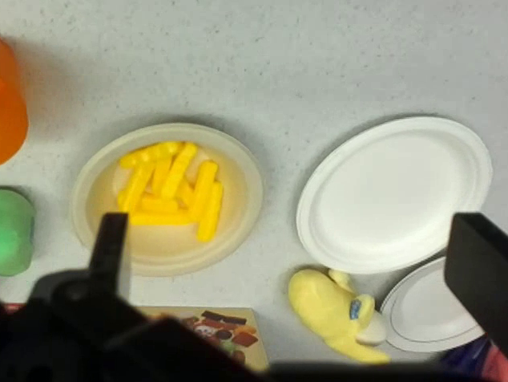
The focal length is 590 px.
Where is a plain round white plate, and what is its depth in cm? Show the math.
Location: (404, 176)
Edge pixels: (301, 241), (486, 149)
Apparent size = sqrt((486 - 301)^2 + (241 - 149)^2) = 207 px
Real size ≈ 17.7 cm
Distance = focal length * real size / apparent size = 590 * 17.7 / 207 = 50.4 cm
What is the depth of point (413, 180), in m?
0.533
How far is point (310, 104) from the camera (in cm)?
47.7
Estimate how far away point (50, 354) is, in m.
0.099
